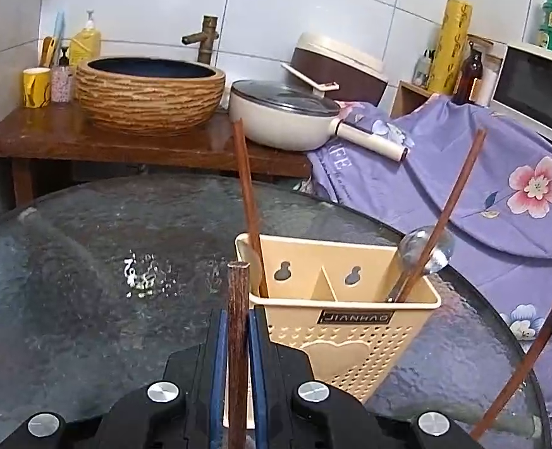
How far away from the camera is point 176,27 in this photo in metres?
1.07

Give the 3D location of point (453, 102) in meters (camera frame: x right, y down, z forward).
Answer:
(0.569, -0.378, 1.100)

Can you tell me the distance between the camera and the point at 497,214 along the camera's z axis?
83.2 cm

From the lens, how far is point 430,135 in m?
1.08

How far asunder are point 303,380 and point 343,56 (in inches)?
43.07

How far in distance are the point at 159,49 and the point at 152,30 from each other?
0.07 meters

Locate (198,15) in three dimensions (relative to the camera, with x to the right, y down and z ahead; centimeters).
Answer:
(-23.0, -64.9, 106.5)

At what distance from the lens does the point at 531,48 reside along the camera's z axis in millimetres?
864

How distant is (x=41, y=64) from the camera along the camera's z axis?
94.4 cm

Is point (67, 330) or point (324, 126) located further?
point (324, 126)

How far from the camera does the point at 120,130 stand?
2.683 ft

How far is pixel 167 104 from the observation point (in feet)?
2.60

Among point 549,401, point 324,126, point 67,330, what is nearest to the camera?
point 67,330

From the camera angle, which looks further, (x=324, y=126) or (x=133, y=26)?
(x=133, y=26)

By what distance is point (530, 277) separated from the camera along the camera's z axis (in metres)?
0.71

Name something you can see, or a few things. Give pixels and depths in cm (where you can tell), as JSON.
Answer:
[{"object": "steel spoon", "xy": [423, 249], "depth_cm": 28.4}, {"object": "round textured-glass table", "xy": [19, 330]}, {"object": "cream perforated plastic utensil caddy", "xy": [341, 335], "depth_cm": 24.7}, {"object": "dark brown wooden chopstick", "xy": [236, 424]}]

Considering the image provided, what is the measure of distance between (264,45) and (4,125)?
827mm
